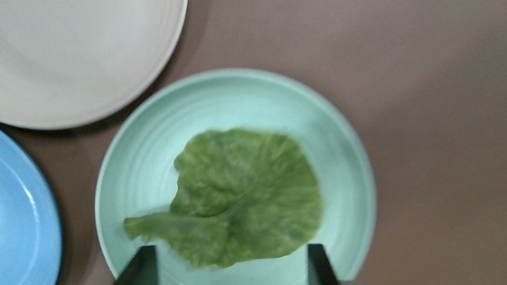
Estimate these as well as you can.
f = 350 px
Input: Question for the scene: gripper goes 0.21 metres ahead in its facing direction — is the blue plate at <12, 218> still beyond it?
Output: no
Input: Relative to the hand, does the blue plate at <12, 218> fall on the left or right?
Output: left
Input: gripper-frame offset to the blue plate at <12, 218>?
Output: left: 0.175 metres; down: 0.020 metres; forward: 0.102 metres
